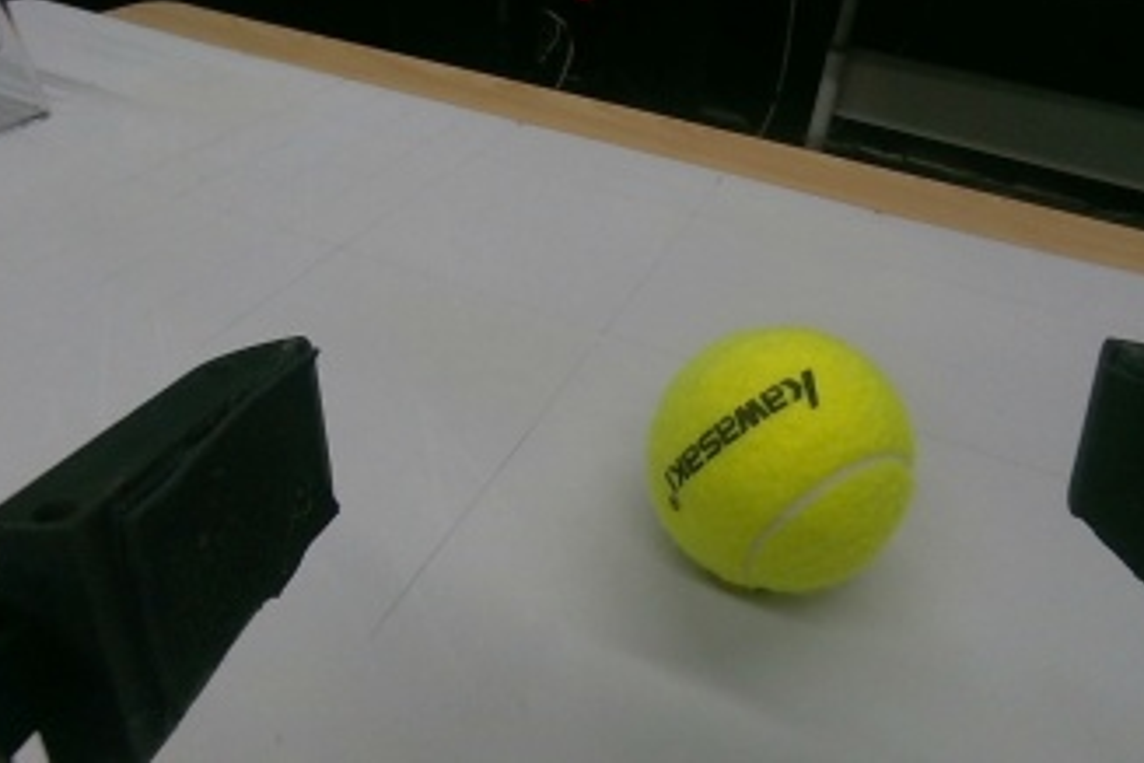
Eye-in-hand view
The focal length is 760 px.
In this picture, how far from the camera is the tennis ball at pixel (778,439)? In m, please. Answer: 0.166 metres
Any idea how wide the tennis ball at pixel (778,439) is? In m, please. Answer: 0.061 metres
